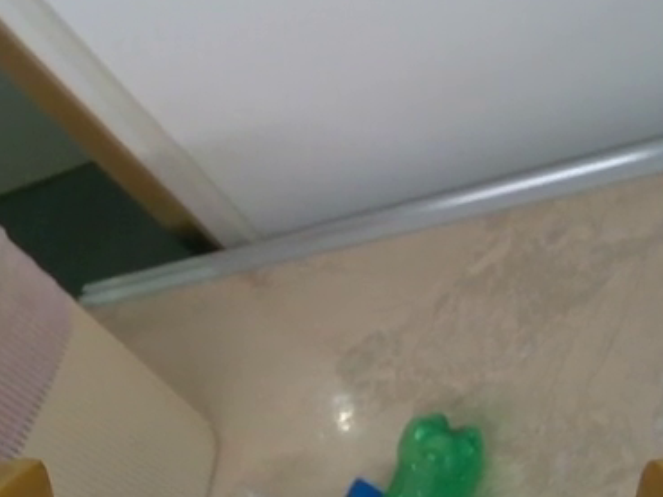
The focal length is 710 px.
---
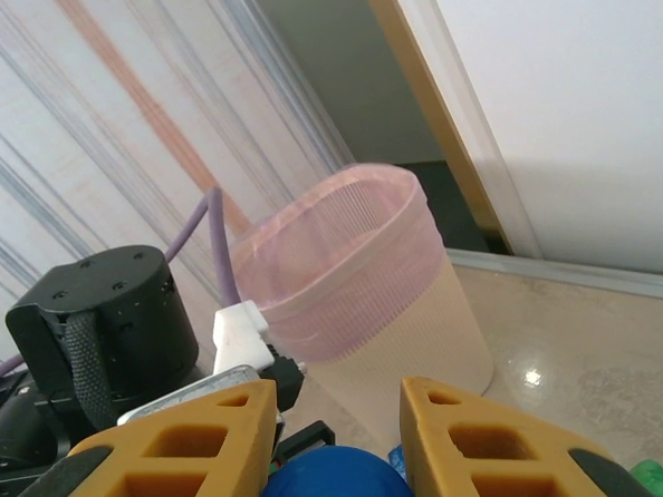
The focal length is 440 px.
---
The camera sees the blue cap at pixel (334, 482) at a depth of 0.077 m.
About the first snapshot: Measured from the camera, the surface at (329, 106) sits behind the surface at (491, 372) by 0.175 m.
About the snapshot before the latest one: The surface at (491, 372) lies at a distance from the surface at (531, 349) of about 0.036 m.
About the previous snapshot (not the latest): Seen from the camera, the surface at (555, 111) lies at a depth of 0.685 m.
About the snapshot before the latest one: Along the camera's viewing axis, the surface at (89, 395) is 0.537 m out.
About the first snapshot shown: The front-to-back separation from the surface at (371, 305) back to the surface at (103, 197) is 2.346 m.
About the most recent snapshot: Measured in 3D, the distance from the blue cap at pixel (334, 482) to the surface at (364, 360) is 0.401 m.
